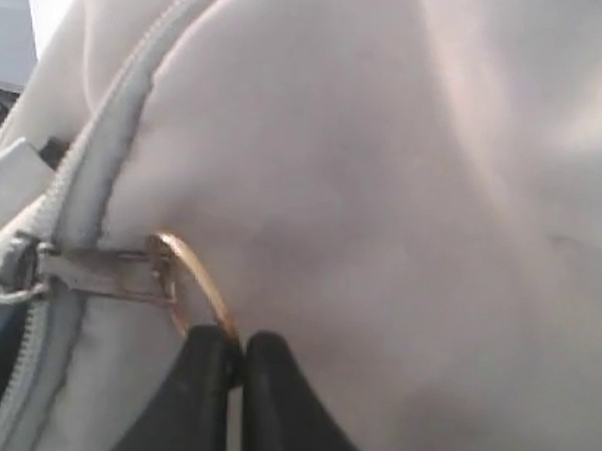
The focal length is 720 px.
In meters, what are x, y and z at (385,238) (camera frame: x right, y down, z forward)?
(0.014, 0.002, 0.123)

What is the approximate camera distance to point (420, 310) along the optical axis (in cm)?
12.0

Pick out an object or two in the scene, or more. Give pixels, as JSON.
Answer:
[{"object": "brass ring", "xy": [203, 282]}]

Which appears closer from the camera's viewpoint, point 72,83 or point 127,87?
point 127,87

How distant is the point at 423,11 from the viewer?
0.395 feet

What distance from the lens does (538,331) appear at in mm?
112

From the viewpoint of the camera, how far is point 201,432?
3.33 inches

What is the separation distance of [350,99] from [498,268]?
0.121 feet

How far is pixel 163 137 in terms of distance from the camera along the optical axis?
0.12m

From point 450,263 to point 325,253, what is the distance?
21 millimetres

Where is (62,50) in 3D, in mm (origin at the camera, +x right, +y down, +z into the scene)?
(-56, -41, 164)

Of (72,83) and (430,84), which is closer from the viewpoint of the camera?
(430,84)

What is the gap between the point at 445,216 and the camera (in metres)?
0.12

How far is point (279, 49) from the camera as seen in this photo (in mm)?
123

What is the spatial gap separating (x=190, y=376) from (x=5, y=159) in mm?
89

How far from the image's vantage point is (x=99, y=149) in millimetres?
126

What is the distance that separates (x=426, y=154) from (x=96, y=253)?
0.199ft
